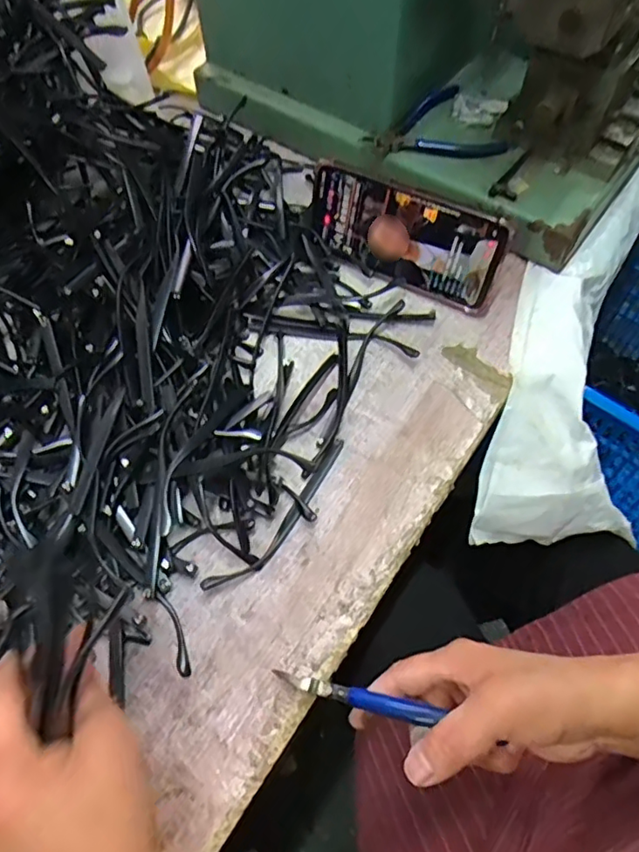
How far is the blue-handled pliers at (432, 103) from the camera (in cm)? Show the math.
Edge pixels: (364, 141), (505, 141)
True size parallel to the image plane ≈ 12.7 cm
Apparent size = 505 - 364 = 141 px
Focal length ≈ 580 px
Distance from the camera = focal length · true size / apparent size = 580 · 12.7 / 141 = 52.2 cm
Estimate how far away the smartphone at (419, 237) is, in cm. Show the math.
Edge pixels: (310, 206), (496, 272)
True size parallel to the image plane ≈ 15.8 cm
Apparent size = √((496 - 310)² + (272 - 206)²) = 197 px
Distance from the camera = focal length · true size / apparent size = 580 · 15.8 / 197 = 46.5 cm
